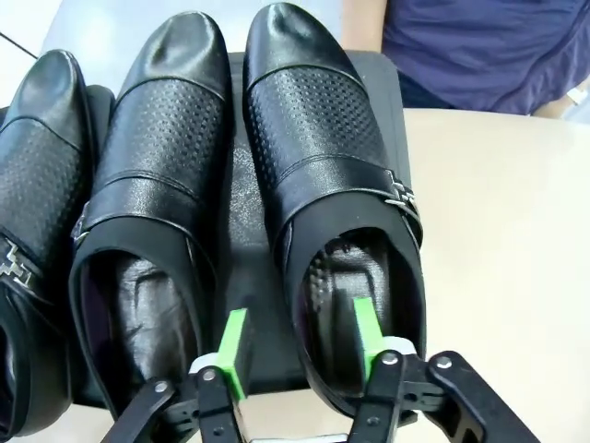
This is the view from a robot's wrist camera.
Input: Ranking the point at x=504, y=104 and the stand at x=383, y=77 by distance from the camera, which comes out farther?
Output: Comparing the point at x=504, y=104 with the stand at x=383, y=77, the object at greater depth is the point at x=504, y=104.
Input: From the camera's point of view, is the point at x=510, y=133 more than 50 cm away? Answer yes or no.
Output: no
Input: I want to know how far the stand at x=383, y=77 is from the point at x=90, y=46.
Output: From the stand at x=383, y=77 to the point at x=90, y=46 it is 183.2 cm.
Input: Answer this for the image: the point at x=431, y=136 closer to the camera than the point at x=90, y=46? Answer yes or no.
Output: yes
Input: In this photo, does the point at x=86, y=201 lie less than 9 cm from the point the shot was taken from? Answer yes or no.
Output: no
